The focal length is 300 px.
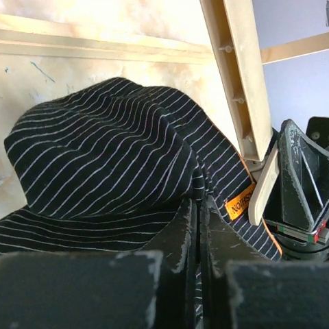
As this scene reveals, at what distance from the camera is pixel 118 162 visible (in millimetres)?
138

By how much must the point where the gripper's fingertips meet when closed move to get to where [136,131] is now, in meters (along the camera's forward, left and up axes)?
(0.003, 0.031, 0.036)

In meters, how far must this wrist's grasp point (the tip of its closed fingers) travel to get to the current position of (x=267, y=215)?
0.099

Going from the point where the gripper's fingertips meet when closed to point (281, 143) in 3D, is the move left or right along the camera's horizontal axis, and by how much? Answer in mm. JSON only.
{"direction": "right", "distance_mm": 55}

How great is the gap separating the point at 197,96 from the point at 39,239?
342 mm

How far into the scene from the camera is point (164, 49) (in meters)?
0.326

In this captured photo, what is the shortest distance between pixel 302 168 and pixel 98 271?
0.189 metres

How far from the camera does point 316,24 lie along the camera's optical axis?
500 mm

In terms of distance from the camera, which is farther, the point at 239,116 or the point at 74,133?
the point at 239,116

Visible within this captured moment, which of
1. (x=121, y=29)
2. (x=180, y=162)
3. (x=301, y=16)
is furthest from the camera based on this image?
(x=301, y=16)

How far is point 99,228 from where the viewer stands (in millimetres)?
139

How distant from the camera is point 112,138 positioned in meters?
0.142

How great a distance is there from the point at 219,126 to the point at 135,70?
17.8cm

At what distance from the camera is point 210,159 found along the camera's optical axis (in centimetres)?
15.3

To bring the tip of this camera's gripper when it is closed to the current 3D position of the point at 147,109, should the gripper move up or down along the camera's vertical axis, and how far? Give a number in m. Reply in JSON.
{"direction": "up", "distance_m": 0.048}

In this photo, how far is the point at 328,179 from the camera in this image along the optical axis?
0.723 ft

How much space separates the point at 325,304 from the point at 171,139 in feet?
0.373

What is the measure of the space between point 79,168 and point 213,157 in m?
0.066

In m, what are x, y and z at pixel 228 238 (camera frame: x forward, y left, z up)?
(0.088, -0.019, -0.022)

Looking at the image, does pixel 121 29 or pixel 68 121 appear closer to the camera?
pixel 68 121

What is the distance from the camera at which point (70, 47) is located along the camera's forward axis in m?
0.282

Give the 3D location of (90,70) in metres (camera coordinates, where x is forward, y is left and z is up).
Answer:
(0.308, 0.074, 0.095)

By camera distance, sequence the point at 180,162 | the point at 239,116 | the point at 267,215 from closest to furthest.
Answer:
the point at 180,162 < the point at 239,116 < the point at 267,215

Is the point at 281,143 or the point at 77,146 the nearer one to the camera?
the point at 77,146

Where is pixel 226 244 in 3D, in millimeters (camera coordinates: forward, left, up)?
(83, -18, -23)

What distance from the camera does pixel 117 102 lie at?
0.170 meters

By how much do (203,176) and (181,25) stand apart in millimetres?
332
